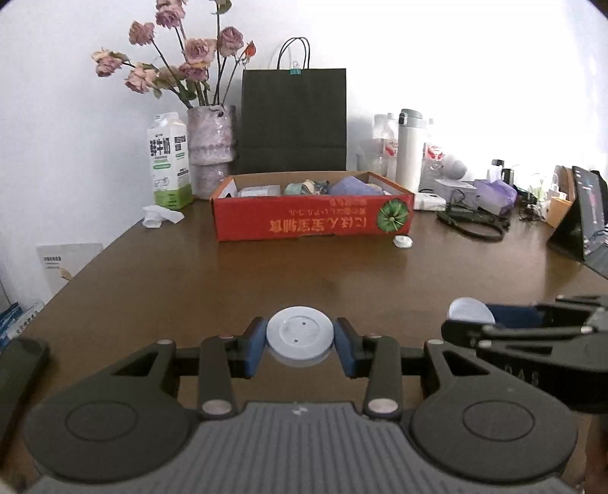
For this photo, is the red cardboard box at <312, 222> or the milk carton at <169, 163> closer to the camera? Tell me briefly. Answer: Going with the red cardboard box.
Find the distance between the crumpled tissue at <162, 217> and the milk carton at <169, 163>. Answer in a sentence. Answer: I'd say 13.4 cm.
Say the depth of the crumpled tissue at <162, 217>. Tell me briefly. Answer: Roughly 53.6 cm from the viewpoint.
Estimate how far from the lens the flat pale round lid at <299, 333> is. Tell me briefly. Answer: 12.9 cm or so.
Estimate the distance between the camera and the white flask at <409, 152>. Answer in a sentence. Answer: It's 61.6 cm away.
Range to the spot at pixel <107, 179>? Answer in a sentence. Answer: The spot at pixel <107, 179> sits about 74.9 cm away.
